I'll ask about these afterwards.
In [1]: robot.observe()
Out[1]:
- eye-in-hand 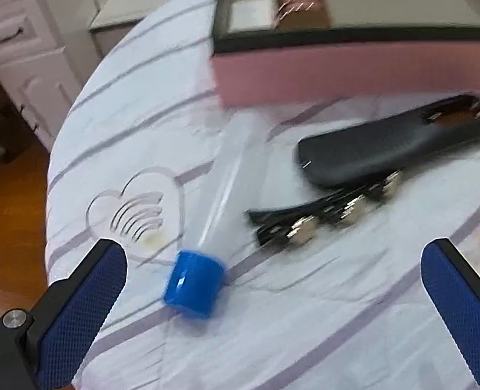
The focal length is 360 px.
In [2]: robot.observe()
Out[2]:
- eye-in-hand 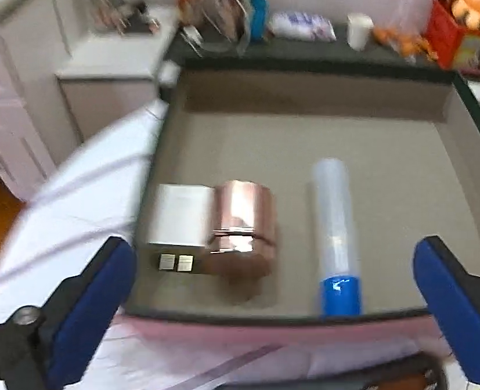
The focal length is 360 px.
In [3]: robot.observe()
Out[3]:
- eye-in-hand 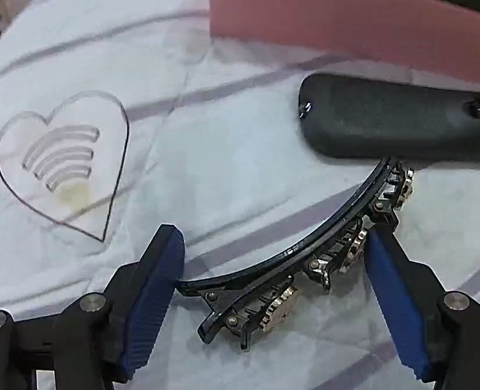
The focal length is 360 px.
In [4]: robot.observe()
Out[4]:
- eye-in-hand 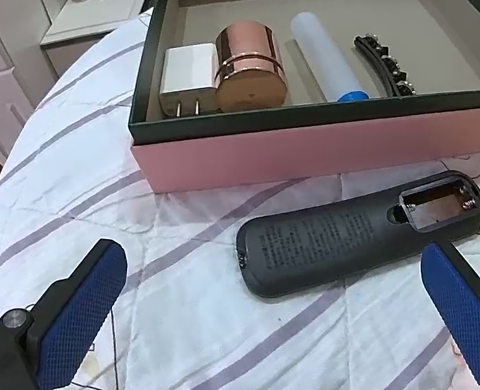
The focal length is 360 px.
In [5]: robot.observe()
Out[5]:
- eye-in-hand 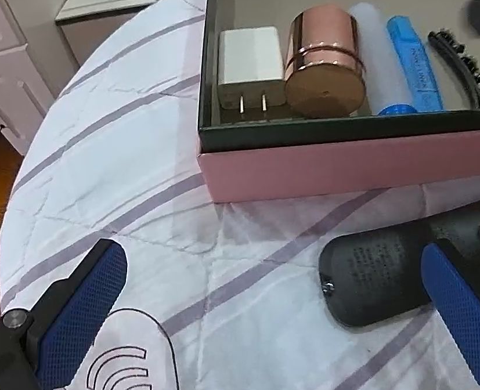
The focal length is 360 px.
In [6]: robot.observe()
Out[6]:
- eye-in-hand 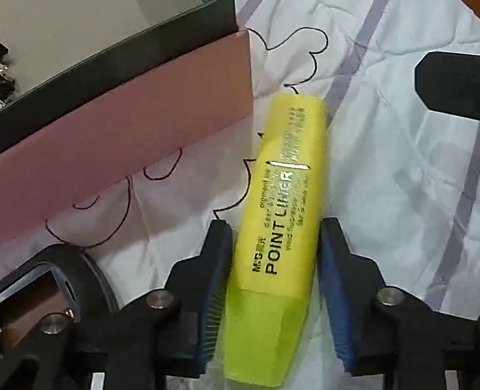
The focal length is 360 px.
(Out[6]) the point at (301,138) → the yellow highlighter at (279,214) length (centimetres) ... 3.0
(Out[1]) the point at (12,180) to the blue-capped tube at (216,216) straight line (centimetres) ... 134.2
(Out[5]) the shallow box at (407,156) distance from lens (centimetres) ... 15.6
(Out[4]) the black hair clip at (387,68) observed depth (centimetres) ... 23.6
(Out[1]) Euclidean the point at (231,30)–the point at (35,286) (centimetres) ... 103.9
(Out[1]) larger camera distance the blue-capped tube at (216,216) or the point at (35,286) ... point at (35,286)
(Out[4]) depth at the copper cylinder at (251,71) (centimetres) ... 19.9
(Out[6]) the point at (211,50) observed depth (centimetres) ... 10.1
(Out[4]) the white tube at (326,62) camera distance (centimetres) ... 23.0
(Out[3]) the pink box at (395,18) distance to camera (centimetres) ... 15.0
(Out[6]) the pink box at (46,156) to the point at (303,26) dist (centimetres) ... 12.7
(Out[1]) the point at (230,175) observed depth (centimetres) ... 21.7
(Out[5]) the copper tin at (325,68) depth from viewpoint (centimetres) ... 16.7
